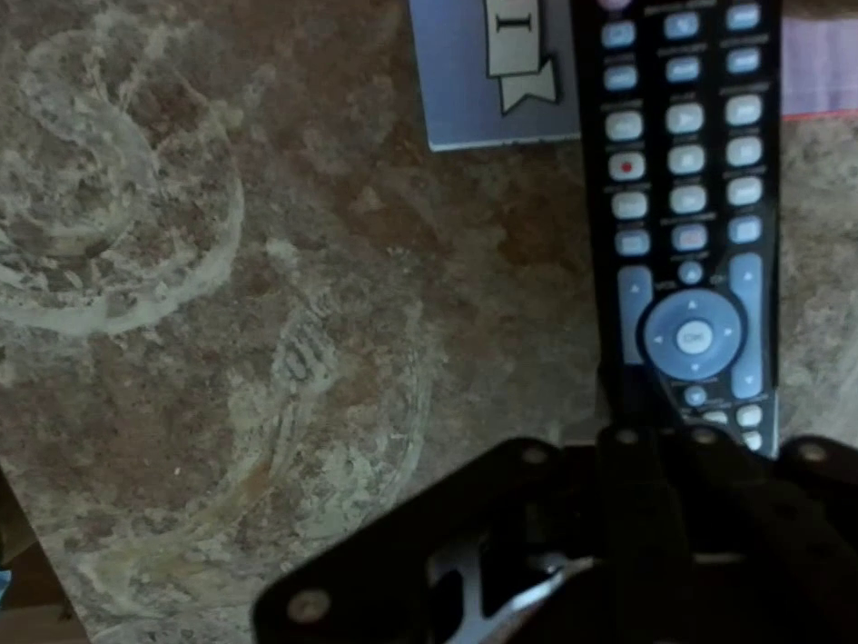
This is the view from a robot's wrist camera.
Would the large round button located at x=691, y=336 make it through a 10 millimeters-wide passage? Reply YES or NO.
NO.
